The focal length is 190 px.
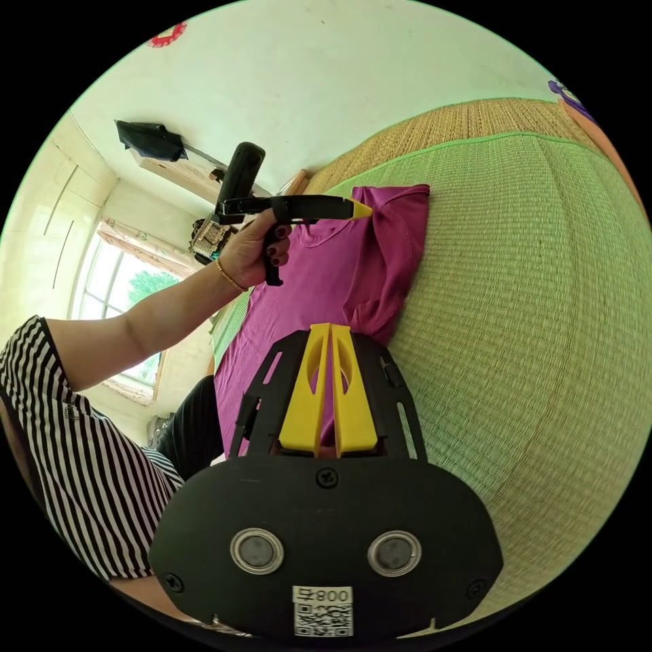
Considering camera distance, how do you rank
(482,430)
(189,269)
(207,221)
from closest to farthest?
(482,430) < (207,221) < (189,269)

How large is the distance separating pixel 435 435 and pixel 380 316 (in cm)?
12.8

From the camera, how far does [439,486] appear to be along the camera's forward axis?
4.0 centimetres

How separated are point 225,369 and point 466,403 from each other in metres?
0.67

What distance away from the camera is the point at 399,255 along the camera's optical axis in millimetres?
207

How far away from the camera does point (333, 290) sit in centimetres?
30.4

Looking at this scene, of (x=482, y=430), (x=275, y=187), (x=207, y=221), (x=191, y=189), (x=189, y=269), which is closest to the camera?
(x=482, y=430)

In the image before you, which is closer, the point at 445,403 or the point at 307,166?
the point at 445,403

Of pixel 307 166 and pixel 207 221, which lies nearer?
pixel 307 166

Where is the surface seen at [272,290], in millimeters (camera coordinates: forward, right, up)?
(526, -165, 118)

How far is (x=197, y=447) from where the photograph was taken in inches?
19.41

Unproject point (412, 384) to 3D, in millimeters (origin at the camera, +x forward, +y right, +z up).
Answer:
(163, 77, -48)

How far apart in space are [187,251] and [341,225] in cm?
376.7

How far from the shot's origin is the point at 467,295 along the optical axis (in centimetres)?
14.8

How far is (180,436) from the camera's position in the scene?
487mm

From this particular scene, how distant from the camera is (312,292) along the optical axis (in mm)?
352

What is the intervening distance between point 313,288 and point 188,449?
674 millimetres

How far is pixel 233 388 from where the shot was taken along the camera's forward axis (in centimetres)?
47.7

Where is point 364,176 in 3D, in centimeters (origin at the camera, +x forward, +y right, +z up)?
(39.5, 9.1, 40.0)

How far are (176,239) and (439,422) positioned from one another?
4.12 meters

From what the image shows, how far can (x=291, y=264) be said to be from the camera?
1.609ft

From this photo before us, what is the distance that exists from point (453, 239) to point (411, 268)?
6.2 cm
